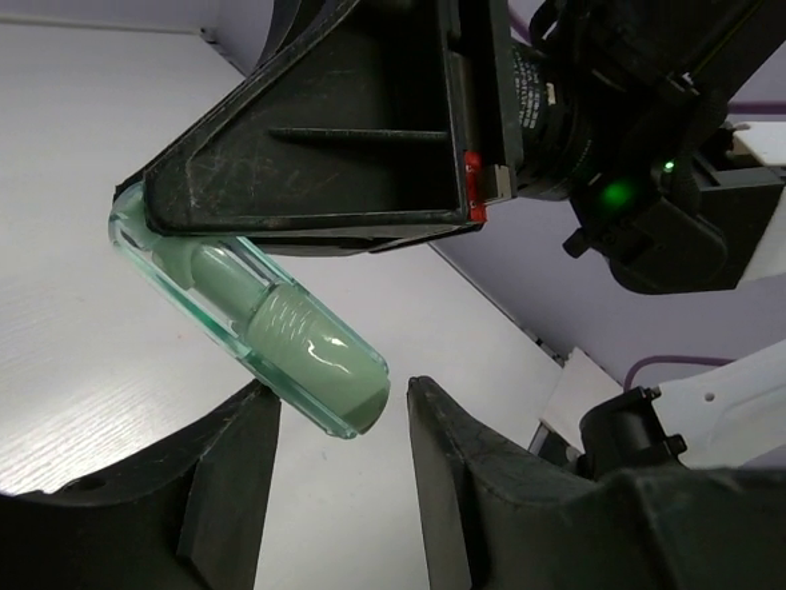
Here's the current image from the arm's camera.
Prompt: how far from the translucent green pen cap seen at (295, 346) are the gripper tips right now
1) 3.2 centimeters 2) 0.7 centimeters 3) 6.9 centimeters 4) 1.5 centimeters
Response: 1) 3.2 centimeters

